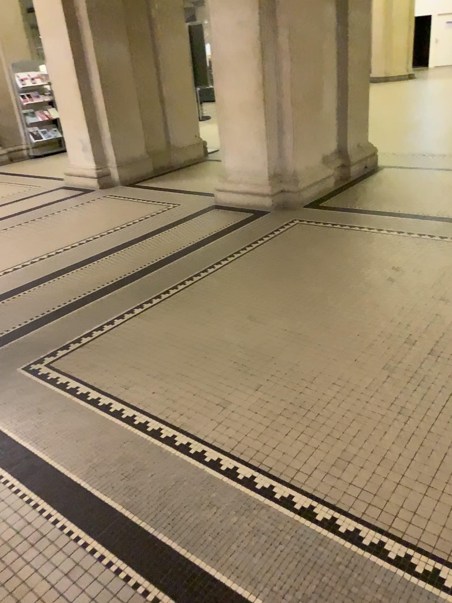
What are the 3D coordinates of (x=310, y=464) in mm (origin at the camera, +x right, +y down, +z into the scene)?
(311, 612, 1809)

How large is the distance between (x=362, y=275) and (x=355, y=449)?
5.24ft

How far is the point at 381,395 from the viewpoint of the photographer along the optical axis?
212 cm

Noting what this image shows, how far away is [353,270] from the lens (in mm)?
3314

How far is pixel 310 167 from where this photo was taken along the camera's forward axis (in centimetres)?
496

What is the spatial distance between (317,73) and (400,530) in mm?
4301

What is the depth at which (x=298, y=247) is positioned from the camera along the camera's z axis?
12.5ft

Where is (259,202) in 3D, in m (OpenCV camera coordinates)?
(0.33, -0.88, 4.78)

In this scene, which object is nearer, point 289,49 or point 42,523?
point 42,523

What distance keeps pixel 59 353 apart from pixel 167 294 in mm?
835

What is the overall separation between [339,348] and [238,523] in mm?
1122

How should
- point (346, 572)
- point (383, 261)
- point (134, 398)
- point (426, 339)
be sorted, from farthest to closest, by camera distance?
point (383, 261), point (426, 339), point (134, 398), point (346, 572)

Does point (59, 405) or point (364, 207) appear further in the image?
point (364, 207)

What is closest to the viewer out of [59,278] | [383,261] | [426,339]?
[426,339]

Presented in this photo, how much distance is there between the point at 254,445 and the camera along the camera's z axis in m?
1.92

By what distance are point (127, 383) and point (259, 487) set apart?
2.97 feet

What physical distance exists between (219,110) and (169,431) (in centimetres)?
365

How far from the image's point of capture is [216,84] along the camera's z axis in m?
4.73

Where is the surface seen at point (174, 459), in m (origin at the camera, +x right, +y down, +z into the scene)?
(-0.19, 0.62, 1.90)

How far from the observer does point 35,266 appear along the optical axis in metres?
3.97

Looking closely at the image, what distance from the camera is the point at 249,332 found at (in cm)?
272

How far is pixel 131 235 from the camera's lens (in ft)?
14.6

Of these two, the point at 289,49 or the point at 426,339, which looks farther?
the point at 289,49
